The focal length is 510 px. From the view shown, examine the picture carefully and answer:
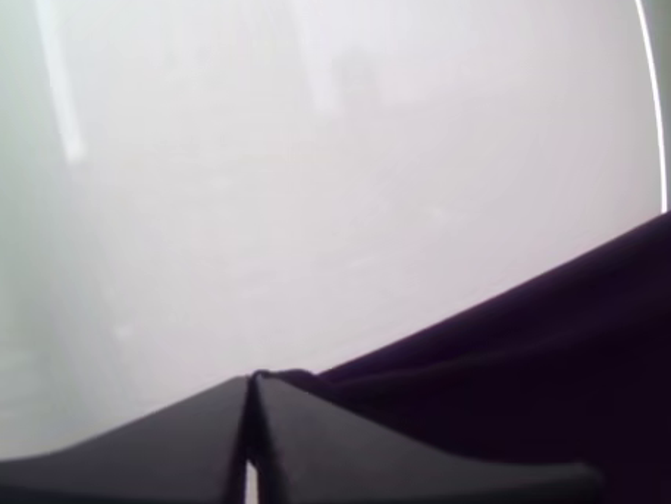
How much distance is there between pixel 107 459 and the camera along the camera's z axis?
51mm

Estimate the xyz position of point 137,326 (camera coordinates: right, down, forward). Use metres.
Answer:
(-0.198, 0.076, 0.478)

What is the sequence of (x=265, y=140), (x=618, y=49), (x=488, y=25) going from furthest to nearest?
(x=618, y=49) > (x=488, y=25) > (x=265, y=140)

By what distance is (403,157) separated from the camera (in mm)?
572

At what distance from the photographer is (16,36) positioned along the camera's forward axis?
372 millimetres

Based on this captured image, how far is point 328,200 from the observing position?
54.1 cm

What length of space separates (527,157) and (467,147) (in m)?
0.114

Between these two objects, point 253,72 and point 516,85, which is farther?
point 516,85

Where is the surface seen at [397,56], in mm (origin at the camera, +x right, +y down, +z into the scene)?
(76, -220, 545)

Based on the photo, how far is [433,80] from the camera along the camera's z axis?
0.571 meters

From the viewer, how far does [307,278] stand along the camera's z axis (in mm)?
549

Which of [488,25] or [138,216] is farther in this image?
[488,25]

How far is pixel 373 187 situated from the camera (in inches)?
22.17

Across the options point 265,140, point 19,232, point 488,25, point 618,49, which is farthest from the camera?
point 618,49

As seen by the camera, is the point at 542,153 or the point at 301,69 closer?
the point at 301,69

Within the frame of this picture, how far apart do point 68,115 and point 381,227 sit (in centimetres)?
35.4

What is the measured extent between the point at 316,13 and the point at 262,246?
254mm

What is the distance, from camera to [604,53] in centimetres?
70.6

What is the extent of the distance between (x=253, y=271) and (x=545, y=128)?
0.458m

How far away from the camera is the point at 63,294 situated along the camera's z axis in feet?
1.441

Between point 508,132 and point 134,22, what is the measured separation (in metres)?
0.476

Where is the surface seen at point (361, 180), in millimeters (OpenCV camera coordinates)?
(30, -79, 555)

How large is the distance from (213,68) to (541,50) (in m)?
0.463
